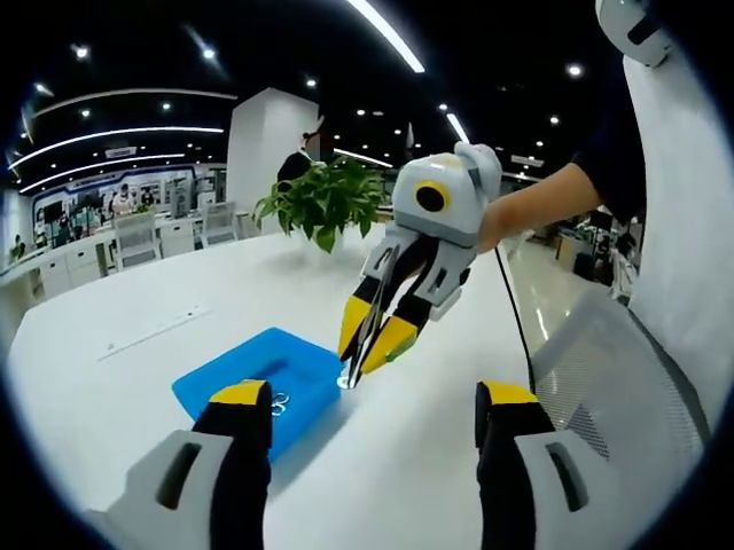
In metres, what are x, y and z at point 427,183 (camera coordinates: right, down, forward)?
(0.040, -0.066, 0.162)

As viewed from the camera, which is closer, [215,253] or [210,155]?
[215,253]

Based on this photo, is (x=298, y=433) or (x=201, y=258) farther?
(x=201, y=258)

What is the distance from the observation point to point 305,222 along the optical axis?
644mm

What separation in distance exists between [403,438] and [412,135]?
2.14 m

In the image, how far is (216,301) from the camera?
454 mm

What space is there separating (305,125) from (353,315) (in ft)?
13.17

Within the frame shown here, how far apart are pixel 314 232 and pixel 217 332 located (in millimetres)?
406

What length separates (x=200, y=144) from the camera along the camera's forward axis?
3.85 meters

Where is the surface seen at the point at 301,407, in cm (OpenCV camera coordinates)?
(-6.6, 12.3, 19.5)

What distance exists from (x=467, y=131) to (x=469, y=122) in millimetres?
379

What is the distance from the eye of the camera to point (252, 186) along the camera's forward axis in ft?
9.58

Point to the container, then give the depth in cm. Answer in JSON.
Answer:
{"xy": [271, 366], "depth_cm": 29.0}

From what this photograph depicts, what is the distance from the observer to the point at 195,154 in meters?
3.94

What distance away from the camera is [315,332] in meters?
0.39

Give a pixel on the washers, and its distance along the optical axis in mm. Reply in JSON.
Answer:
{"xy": [280, 399], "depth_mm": 241}

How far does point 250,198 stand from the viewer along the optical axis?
298.4 cm

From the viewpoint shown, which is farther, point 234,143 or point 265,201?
point 234,143

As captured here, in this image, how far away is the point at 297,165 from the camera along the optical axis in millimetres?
1459
